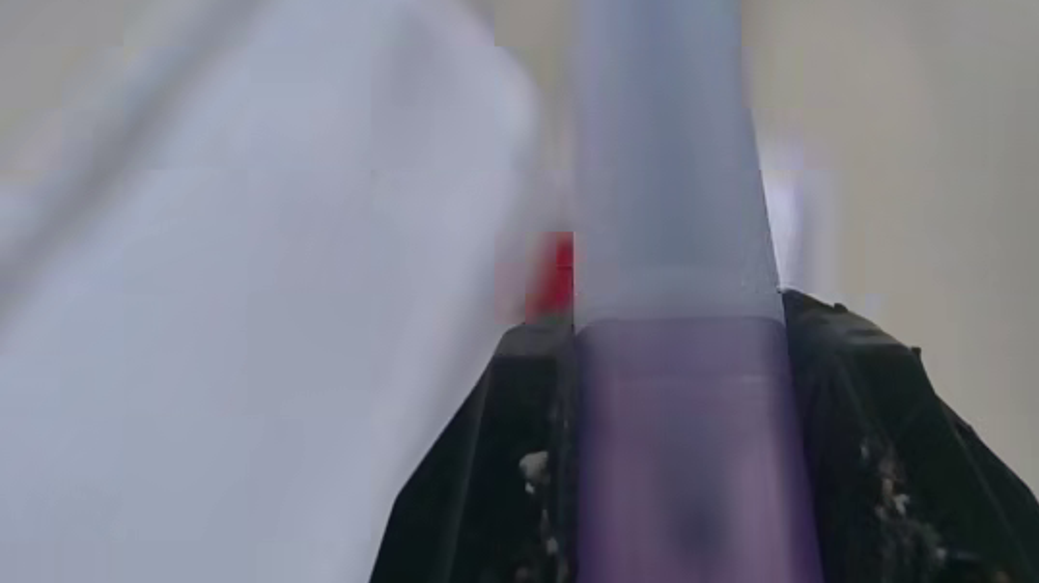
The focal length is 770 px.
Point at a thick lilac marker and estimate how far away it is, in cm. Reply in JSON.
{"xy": [698, 531], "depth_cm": 7.7}
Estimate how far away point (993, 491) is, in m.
0.061
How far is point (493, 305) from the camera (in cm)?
20.2
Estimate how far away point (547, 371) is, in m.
0.077
